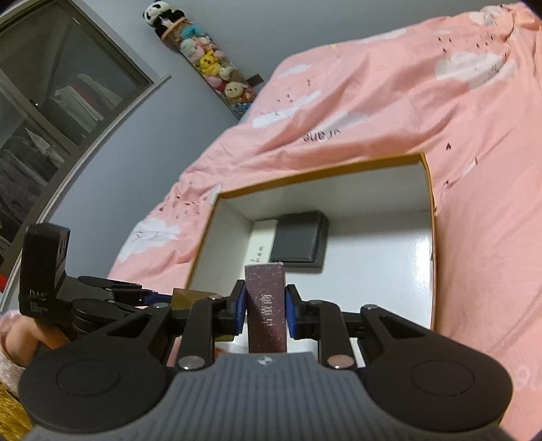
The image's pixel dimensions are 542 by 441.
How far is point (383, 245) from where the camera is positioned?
30.1 centimetres

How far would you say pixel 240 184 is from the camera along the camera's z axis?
497 mm

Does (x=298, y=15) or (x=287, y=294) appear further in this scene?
(x=298, y=15)

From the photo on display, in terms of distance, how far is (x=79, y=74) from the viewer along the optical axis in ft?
3.67

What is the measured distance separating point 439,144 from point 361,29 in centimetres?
155.3

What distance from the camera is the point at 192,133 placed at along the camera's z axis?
1.68 meters

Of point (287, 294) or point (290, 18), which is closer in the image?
point (287, 294)

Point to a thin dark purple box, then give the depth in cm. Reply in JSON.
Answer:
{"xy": [266, 309], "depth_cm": 12.3}

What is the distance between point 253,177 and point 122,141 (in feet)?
4.02

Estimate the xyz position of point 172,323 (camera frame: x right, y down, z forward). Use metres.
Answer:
(-0.035, 0.034, 0.083)

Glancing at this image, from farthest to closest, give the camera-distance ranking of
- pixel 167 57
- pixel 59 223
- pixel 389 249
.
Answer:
pixel 167 57 → pixel 59 223 → pixel 389 249

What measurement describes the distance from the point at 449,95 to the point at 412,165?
0.28 meters

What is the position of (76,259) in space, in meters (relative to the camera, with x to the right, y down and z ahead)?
(-1.002, 0.154, 1.044)

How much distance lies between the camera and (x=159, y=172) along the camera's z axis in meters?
1.47

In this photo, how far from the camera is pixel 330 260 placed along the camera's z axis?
0.34m

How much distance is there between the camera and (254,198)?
1.178ft

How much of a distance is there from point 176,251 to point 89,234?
1.01 meters

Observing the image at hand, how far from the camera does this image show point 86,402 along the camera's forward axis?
0.04 metres
